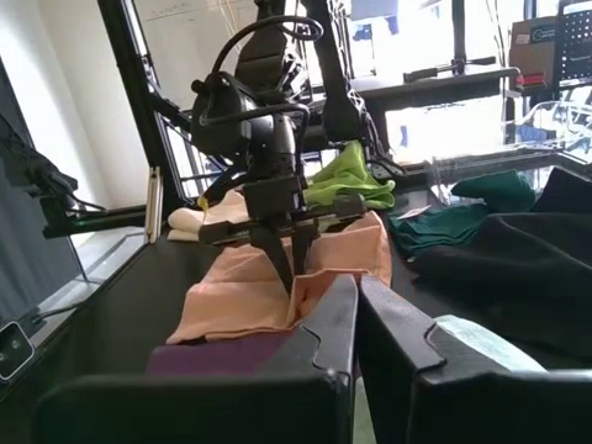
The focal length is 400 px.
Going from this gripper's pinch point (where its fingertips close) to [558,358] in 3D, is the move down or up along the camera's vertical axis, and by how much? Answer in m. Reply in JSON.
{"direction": "down", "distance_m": 0.085}

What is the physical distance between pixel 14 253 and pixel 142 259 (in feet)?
6.635

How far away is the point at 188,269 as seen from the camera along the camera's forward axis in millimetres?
563

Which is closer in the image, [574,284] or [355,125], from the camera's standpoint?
[574,284]

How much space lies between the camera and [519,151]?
60.1 centimetres

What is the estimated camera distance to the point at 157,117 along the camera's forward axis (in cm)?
75.8

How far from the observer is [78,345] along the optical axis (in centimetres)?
43.7

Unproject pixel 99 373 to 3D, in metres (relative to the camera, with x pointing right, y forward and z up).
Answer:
(-0.185, 0.387, -0.142)

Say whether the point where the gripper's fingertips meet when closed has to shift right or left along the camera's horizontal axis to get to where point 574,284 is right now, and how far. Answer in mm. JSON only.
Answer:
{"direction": "right", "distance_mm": 204}

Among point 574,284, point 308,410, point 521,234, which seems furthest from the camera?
point 521,234

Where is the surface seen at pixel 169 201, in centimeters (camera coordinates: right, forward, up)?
(-23.9, 78.1, 3.9)

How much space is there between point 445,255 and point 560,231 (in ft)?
0.366

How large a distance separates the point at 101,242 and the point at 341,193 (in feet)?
9.027

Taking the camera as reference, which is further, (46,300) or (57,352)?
(46,300)

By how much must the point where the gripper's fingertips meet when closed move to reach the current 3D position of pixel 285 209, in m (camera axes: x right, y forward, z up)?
(-0.027, 0.270, 0.031)

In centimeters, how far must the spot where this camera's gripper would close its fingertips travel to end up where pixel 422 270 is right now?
33.3

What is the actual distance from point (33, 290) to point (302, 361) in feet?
8.764

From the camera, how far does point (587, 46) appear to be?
195.5 centimetres

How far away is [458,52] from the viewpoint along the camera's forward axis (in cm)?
143.1

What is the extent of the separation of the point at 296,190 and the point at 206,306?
0.154 meters

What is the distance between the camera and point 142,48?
0.750 meters

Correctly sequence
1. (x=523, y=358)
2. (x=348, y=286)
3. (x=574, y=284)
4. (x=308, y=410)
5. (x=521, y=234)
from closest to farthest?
(x=308, y=410) → (x=348, y=286) → (x=523, y=358) → (x=574, y=284) → (x=521, y=234)

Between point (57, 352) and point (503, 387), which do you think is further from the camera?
point (57, 352)

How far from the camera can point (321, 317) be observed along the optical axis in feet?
0.254

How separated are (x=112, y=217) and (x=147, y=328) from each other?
0.454 meters

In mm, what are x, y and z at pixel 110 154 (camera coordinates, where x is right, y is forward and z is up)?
(-1331, 2976, 484)

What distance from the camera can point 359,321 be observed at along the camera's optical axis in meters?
0.086
